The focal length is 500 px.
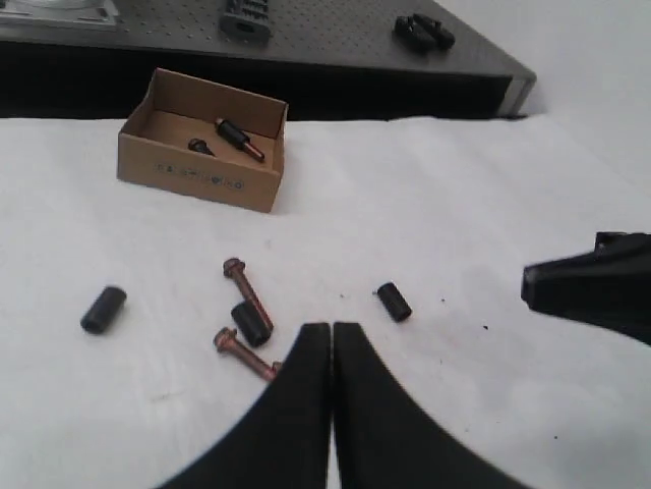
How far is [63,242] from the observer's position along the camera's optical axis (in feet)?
1.32

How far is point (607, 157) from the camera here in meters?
0.87

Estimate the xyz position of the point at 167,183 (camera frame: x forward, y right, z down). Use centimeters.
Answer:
(48.1, -15.2, -3.7)

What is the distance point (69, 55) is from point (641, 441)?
661 mm

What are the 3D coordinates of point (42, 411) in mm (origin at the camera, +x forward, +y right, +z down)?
(299, -167, 111)

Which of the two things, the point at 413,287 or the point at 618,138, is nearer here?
the point at 413,287

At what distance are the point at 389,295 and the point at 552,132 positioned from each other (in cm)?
61.0

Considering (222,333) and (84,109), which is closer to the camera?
(222,333)

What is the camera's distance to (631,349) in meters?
0.51

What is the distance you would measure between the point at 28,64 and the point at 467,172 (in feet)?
1.79

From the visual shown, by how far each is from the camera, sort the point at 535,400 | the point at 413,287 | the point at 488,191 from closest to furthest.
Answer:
the point at 535,400
the point at 413,287
the point at 488,191

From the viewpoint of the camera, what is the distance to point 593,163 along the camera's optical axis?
0.86 m

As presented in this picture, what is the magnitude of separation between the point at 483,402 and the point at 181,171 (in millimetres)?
331

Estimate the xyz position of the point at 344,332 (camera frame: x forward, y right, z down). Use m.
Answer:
(0.109, 0.004, 0.024)

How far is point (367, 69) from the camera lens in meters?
0.74

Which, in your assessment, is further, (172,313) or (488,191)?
(488,191)

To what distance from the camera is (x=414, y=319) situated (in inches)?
17.86

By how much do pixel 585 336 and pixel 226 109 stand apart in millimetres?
458

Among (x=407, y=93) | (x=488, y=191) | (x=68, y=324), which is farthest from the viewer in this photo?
(x=407, y=93)

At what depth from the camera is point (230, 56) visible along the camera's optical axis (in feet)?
2.06

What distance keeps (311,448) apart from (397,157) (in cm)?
62.6

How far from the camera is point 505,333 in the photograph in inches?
18.73

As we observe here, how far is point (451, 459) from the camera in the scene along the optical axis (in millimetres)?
66
